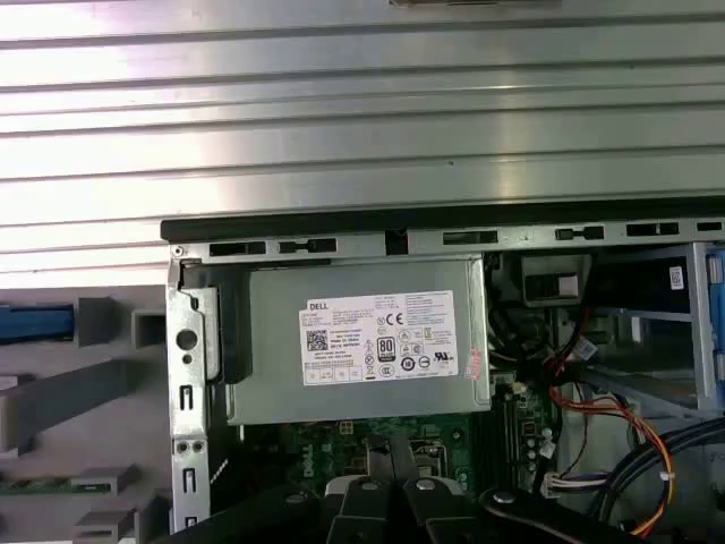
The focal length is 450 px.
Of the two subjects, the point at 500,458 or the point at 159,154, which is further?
the point at 159,154

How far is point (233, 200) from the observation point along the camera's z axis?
0.383 m

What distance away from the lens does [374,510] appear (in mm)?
100

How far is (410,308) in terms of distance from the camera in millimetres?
223

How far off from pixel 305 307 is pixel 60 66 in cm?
34.7

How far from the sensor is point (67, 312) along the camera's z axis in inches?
12.92

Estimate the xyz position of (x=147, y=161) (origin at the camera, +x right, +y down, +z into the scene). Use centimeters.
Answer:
(-18.5, -10.0, 38.3)

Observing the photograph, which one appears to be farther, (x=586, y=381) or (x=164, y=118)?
(x=164, y=118)

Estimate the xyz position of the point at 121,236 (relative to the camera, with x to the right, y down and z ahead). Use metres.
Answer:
(-0.206, -0.035, 0.380)

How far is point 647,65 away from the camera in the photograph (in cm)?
39.4

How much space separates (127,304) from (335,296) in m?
0.238

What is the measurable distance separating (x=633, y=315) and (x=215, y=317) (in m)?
0.250

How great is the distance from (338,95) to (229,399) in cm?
28.0

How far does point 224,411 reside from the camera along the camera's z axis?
219 millimetres

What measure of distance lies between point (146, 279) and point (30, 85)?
197 millimetres

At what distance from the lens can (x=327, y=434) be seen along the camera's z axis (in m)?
0.356

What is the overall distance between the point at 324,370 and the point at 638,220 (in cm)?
17.1

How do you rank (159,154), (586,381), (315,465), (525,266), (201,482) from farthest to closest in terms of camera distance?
1. (159,154)
2. (315,465)
3. (586,381)
4. (525,266)
5. (201,482)

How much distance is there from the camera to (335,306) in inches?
8.74

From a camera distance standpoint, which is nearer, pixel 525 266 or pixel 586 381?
pixel 525 266

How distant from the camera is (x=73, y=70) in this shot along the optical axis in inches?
15.12

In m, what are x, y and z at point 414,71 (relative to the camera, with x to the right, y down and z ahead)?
(0.045, -0.180, 0.391)

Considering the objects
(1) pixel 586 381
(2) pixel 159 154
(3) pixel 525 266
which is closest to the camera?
(3) pixel 525 266
